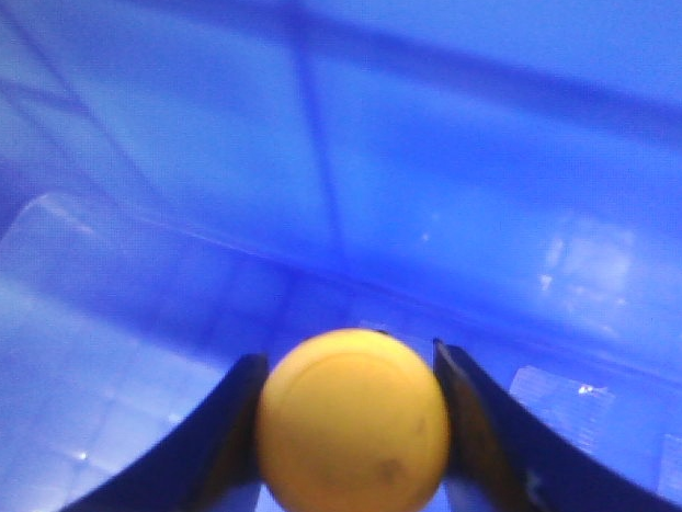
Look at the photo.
point (x=622, y=430) depth from viewpoint = 6.8 inches.
distance from point (x=185, y=315) to point (x=622, y=430) = 6.0 inches.
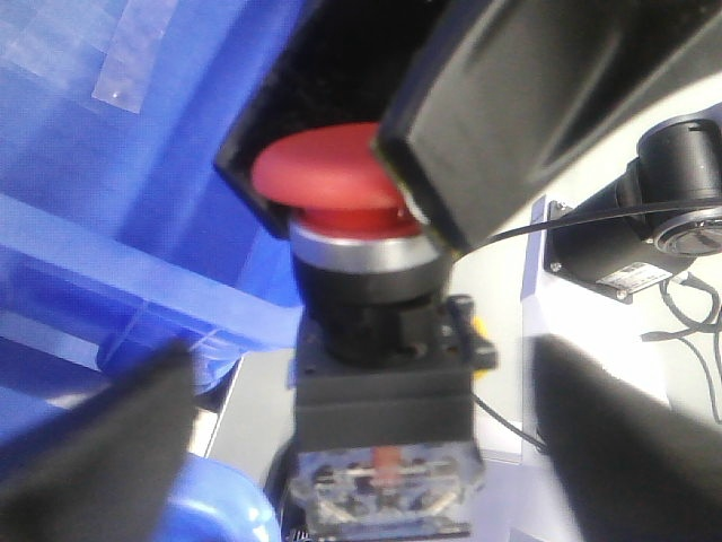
point (x=3, y=399) depth from viewpoint = 6.1 inches.
distance from point (x=463, y=69) to point (x=3, y=399) = 5.8 inches.
